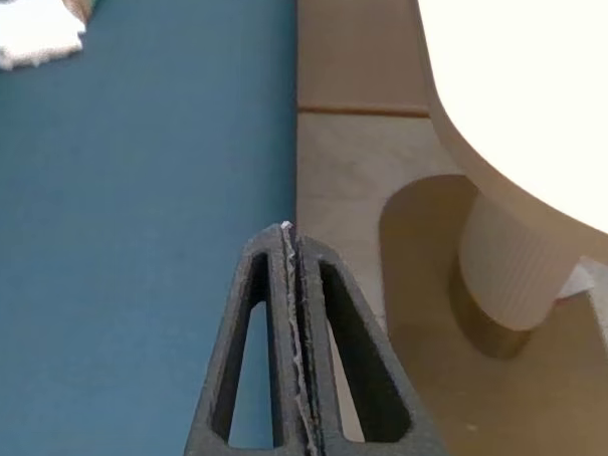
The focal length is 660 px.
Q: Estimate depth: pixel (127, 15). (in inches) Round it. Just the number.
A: 46
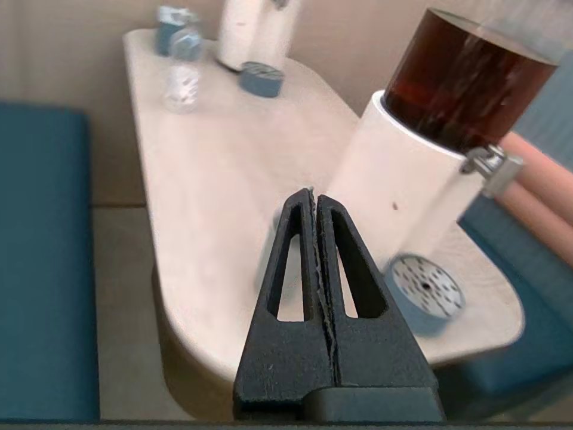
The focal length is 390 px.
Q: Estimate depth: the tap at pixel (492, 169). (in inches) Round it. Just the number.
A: 20
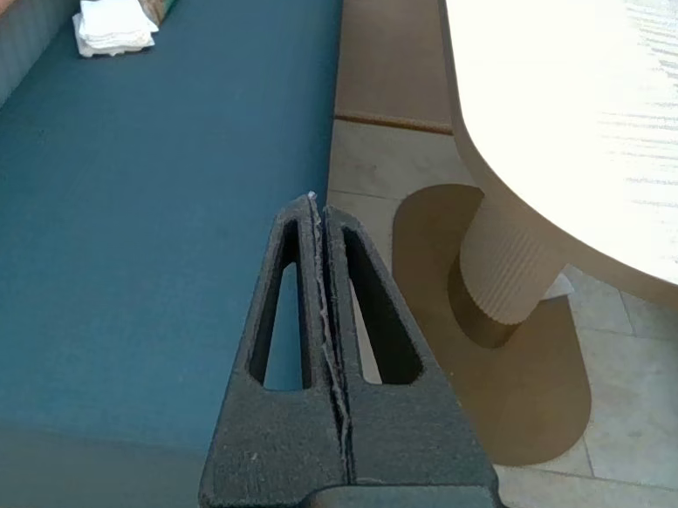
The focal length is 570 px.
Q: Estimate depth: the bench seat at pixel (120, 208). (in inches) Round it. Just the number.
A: 30
